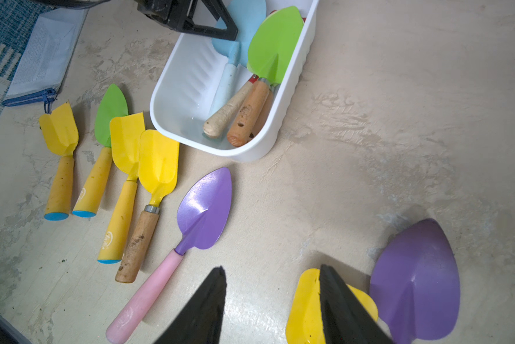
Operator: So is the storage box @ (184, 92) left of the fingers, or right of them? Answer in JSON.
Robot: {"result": "left"}
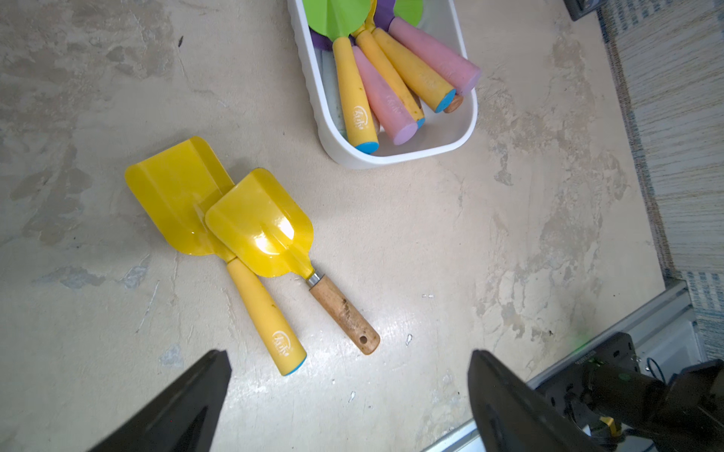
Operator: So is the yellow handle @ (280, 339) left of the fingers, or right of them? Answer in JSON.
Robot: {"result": "left"}
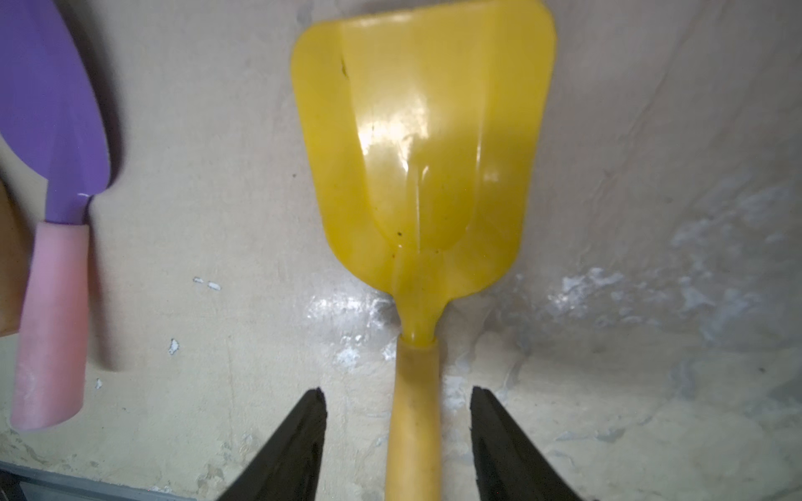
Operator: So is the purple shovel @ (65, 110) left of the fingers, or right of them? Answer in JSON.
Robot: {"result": "left"}
